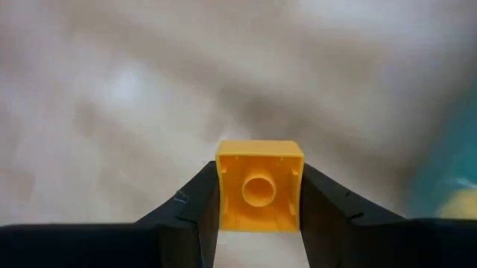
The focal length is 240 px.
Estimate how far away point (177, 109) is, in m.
0.26
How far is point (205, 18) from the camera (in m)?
0.25
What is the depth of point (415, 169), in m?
0.21
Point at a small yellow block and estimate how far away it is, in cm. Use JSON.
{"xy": [258, 164], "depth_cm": 8.9}
